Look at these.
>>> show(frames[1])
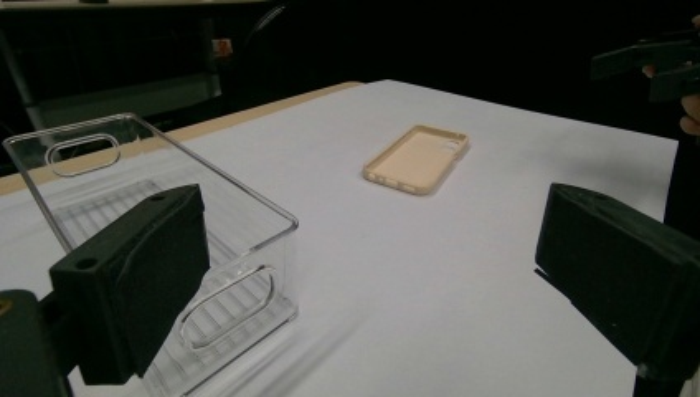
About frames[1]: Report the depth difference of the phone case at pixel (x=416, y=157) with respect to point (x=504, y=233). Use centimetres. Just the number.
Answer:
12.6
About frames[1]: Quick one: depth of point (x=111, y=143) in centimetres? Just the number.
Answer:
34.3
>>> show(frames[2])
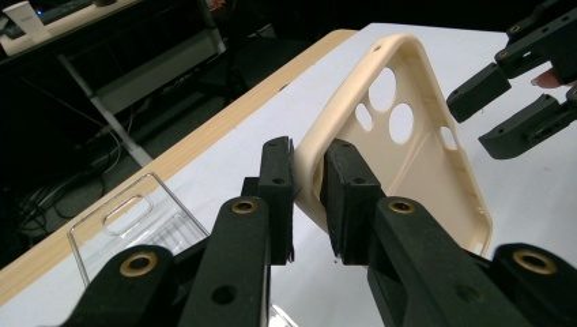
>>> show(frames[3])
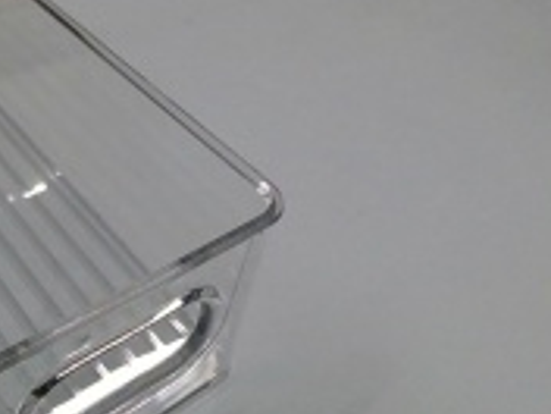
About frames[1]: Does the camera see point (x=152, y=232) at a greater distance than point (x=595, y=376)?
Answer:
No.
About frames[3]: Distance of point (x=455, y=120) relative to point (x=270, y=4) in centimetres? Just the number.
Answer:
13.4
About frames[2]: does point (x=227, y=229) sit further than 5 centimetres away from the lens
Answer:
Yes.
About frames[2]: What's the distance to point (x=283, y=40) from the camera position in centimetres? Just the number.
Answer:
120.4
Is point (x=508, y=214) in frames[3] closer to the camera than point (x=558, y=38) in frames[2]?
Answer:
No.
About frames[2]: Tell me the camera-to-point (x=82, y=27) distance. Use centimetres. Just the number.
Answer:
85.9
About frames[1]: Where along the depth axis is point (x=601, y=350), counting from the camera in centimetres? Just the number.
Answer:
22.3
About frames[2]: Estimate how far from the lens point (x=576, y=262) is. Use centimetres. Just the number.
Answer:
23.2
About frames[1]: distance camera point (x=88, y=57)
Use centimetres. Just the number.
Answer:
153.8
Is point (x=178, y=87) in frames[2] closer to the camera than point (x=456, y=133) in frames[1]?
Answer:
No.
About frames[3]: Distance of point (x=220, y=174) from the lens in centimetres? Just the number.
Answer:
19.0
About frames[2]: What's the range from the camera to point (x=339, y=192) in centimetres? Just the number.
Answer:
8.5
